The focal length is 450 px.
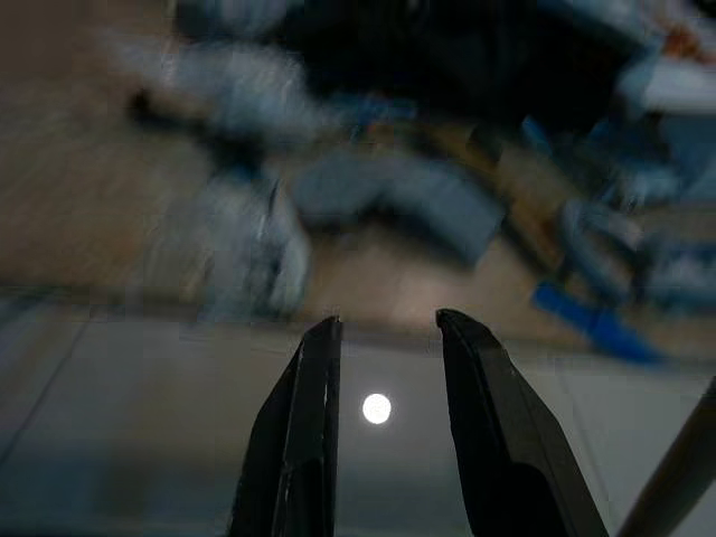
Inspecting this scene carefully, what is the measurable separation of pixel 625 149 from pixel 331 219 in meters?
0.243

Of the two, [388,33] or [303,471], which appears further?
[388,33]

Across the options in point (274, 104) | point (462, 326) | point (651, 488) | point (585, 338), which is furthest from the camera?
point (651, 488)

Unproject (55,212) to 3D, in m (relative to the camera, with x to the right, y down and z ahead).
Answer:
(-0.148, -0.025, 0.220)

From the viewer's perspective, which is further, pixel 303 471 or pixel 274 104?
pixel 274 104

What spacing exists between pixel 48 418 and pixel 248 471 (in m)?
0.991

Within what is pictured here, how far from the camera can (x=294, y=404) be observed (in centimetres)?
7.7

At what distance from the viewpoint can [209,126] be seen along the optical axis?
0.273m

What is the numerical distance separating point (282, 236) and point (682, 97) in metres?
0.283

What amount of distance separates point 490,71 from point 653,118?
12.2cm

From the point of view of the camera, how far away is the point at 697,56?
0.376 metres

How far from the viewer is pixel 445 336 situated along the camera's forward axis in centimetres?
10.1

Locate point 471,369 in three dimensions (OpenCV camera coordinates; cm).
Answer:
(2.1, 2.0, 8.4)

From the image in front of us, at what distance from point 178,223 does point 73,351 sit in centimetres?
90.1

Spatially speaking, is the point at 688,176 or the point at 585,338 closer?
the point at 585,338

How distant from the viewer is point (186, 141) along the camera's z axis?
0.281 metres

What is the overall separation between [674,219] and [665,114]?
0.275ft

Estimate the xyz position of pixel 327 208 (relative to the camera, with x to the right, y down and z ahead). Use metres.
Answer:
(-0.017, -0.029, 0.239)

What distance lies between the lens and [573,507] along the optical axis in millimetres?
62

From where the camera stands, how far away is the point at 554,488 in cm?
6.4

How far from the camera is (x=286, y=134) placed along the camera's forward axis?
287 millimetres

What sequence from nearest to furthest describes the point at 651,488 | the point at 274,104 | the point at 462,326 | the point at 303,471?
the point at 303,471 < the point at 462,326 < the point at 274,104 < the point at 651,488

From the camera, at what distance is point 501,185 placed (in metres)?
0.291
